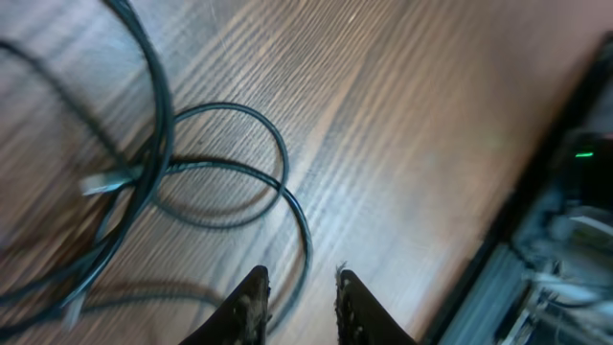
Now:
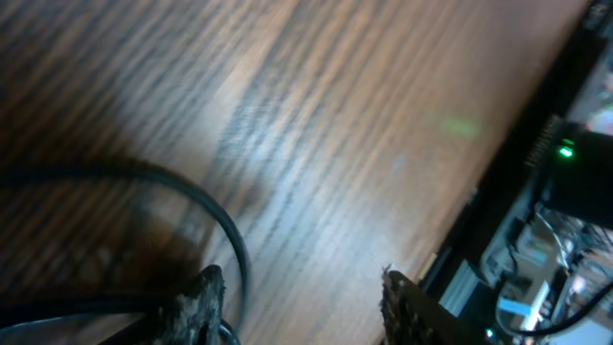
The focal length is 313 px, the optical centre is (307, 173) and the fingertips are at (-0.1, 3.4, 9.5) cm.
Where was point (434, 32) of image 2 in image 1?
[443, 78]
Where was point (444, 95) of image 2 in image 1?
[461, 116]
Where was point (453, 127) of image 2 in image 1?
[476, 139]
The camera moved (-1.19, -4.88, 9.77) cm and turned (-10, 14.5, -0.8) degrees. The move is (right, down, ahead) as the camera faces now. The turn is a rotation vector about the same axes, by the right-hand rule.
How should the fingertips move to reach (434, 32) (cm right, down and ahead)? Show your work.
In image 1: (443, 78)
Lens distortion: small
Corrected for the turn = (443, 78) rotated by (10, -14.5, 0.8) degrees = (364, 26)
Shift in x = 364 - 434 = -70 px
Pixels from centre = 364 - 307 = 57 px
Depth = (focal length * move right - pixels from centre * move ahead) / shift = (313 * (-1.19) - 57 * 9.77) / (-70) = (-372.47 - 556.89) / (-70) = -929.36 / (-70) = 13.3 cm
Right of the camera ≈ 5.5 cm
Down from the camera ≈ -6.1 cm
Offset = (right, down, depth) - fingertips = (5.5, -6.1, 13.3) - (-0.1, 3.4, 9.5) = (5.6, -9.5, 3.8) cm
If I closed now, would that point be between the fingertips? no
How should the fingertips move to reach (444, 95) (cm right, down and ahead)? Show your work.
In image 1: (461, 116)
Lens distortion: small
Corrected for the turn = (461, 116) rotated by (10, -14.5, 0.8) degrees = (377, 66)
Shift in x = 377 - 444 = -67 px
Pixels from centre = 377 - 307 = 70 px
Depth = (focal length * move right - pixels from centre * move ahead) / shift = (313 * (-1.19) - 70 * 9.77) / (-67) = (-372.47 - 683.9) / (-67) = -1056.37 / (-67) = 15.8 cm
Right of the camera = (x - centre x) * depth / focal length = (444 - 307) * 15.8 / 313 = 6.9 cm
Down from the camera = (y - centre y) * depth / focal length = (95 - 173) * 15.8 / 313 = -3.9 cm
Offset = (right, down, depth) - fingertips = (6.9, -3.9, 15.8) - (-0.1, 3.4, 9.5) = (7.0, -7.3, 6.3) cm
If I closed now, would that point be between the fingertips? no
